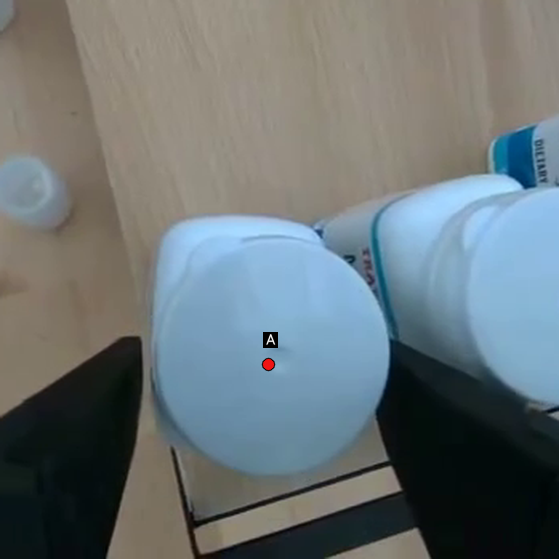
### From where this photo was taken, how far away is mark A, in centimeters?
8.4 centimetres.

